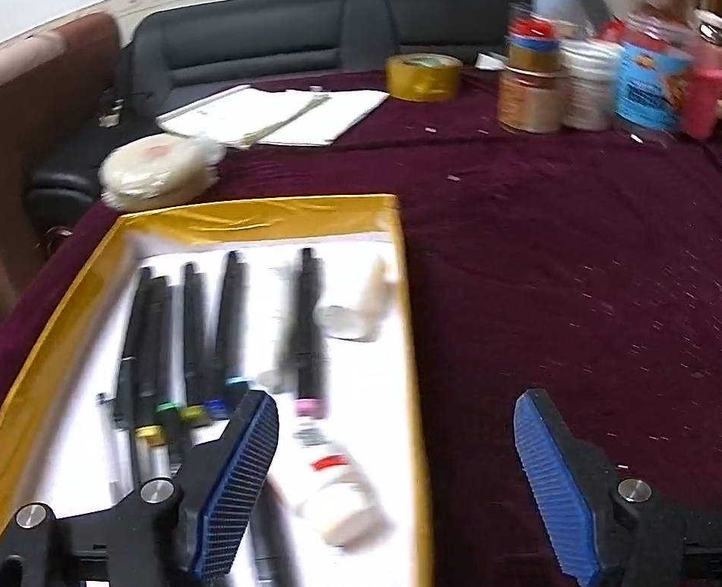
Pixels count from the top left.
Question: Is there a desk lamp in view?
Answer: nope

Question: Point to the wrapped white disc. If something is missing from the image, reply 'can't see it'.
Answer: column 152, row 165

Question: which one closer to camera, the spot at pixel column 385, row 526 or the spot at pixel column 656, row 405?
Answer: spot at pixel column 385, row 526

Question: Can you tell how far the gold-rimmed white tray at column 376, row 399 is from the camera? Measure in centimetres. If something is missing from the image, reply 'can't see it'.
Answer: 25.4

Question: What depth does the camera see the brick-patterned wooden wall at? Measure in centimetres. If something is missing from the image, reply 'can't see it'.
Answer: can't see it

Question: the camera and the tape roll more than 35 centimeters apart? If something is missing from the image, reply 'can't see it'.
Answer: yep

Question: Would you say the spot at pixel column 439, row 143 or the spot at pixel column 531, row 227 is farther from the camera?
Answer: spot at pixel column 439, row 143

